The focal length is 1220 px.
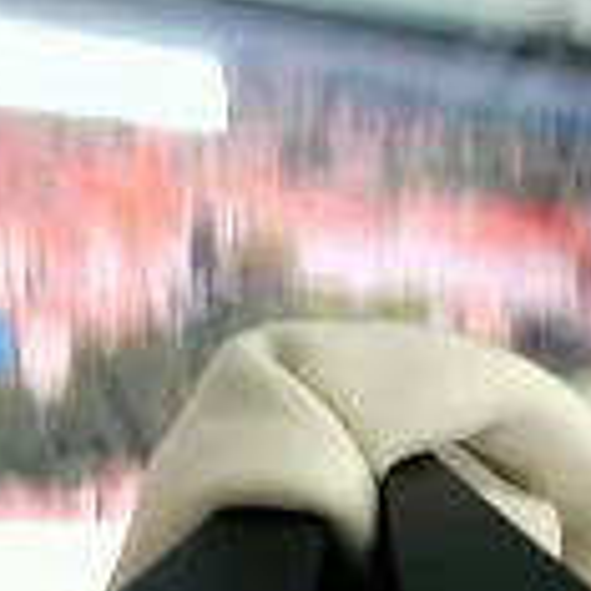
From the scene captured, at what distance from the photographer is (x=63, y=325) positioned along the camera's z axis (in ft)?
2.542

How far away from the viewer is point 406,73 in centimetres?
110.0

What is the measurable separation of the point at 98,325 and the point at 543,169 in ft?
1.598

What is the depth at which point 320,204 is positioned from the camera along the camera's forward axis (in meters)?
0.947

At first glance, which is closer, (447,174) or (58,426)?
(58,426)

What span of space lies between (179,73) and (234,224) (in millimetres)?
158

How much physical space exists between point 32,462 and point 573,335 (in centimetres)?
46.4

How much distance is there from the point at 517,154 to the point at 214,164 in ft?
1.024

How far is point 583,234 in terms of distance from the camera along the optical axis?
41.70 inches

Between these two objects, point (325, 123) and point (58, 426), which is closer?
point (58, 426)

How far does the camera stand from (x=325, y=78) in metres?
1.049

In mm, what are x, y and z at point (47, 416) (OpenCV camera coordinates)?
(-147, 72, 726)

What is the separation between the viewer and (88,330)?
0.780 metres

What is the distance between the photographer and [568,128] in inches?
45.28

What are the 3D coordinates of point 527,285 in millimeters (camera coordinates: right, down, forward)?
(190, -8, 987)

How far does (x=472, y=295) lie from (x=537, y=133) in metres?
0.248

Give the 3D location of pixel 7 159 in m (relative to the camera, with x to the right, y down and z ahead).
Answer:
(-0.199, -0.095, 0.845)

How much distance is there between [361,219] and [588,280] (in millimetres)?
213

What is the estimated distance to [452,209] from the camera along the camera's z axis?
3.303 ft

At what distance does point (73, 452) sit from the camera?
71.6 cm
